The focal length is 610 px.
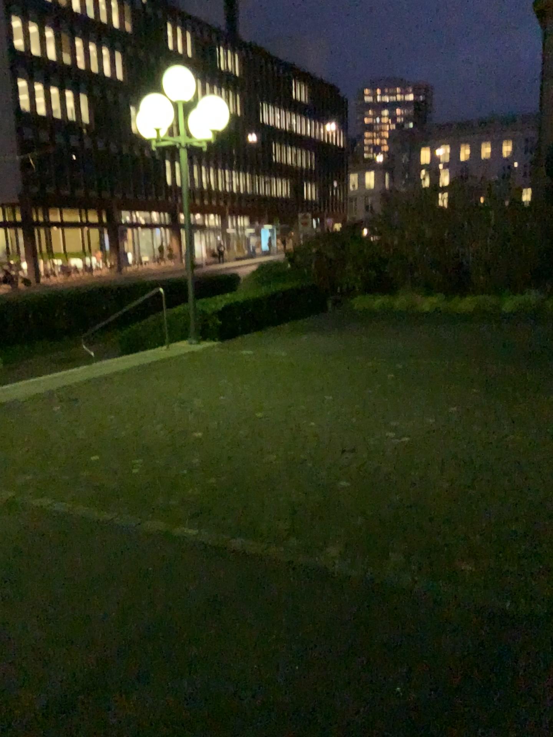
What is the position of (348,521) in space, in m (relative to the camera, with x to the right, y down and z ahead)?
(0.40, 0.89, 3.40)

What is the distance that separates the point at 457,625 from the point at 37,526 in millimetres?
2325

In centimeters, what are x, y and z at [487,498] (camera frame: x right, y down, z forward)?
(123, 80, 358)

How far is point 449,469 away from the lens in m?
4.03

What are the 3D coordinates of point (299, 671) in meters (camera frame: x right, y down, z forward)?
(0.09, 1.14, 2.26)

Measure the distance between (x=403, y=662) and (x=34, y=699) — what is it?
1328mm

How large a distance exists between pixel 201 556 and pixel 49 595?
0.73 meters

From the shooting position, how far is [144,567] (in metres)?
3.01

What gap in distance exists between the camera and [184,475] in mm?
4141

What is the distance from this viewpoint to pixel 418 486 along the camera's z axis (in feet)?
12.5

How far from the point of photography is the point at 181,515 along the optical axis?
356cm

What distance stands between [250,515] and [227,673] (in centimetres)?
128

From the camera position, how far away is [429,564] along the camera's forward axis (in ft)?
9.60

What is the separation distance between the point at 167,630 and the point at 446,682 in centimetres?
111

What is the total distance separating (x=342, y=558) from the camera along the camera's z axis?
3.02 meters

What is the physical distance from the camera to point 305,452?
176 inches

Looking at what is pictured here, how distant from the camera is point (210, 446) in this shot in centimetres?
467
